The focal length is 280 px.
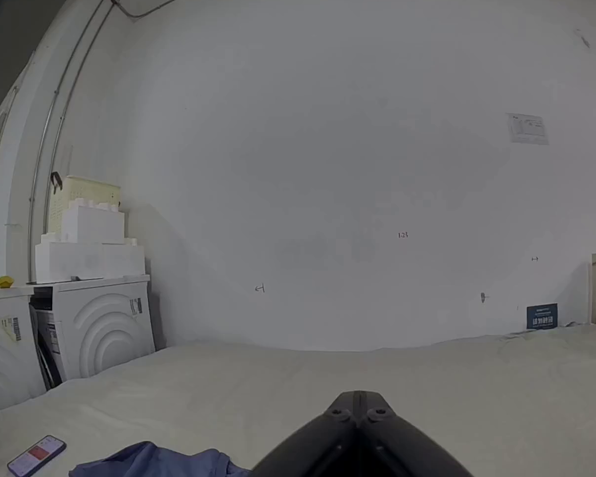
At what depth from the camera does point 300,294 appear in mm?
1209

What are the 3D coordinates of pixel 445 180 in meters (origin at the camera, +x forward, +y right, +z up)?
(1.072, 0.615, 0.265)

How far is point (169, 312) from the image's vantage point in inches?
55.71

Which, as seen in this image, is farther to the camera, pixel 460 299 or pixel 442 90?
pixel 442 90

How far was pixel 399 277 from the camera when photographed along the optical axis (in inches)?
42.99

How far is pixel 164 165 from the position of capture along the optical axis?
4.931ft

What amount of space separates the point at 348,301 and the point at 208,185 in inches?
35.12

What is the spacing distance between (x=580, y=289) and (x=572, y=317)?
0.478ft

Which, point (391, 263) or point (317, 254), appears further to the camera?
point (317, 254)

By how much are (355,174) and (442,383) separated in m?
0.89

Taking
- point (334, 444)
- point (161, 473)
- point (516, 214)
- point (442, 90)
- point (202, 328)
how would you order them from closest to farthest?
1. point (334, 444)
2. point (161, 473)
3. point (516, 214)
4. point (442, 90)
5. point (202, 328)

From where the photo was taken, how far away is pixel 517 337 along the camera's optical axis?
806mm

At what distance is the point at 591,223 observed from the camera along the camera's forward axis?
83.0 centimetres

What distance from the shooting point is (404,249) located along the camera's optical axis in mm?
1097

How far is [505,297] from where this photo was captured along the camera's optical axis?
3.115 feet

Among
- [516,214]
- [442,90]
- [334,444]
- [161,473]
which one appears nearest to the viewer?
[334,444]

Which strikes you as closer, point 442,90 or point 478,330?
point 478,330

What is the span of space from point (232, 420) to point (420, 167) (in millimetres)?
1139

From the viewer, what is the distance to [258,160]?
1.32m

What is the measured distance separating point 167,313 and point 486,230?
64.24 inches

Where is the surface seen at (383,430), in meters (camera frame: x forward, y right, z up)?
(0.070, 0.024, -0.059)

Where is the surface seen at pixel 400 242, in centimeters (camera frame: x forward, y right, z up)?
(110.5, 42.0, -1.3)

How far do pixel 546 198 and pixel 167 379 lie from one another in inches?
66.28
